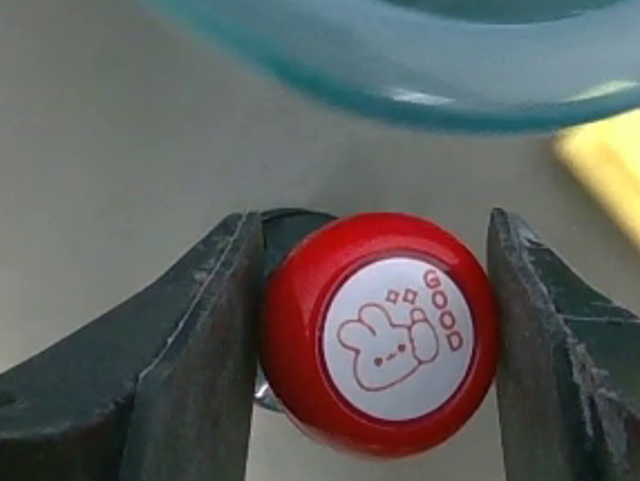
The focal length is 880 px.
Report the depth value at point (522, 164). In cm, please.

21.3 cm

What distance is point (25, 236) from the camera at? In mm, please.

183 mm

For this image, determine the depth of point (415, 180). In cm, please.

20.6 cm

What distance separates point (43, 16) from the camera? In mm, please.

183 mm

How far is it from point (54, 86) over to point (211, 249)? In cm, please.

7.8 cm

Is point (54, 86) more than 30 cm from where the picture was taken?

no

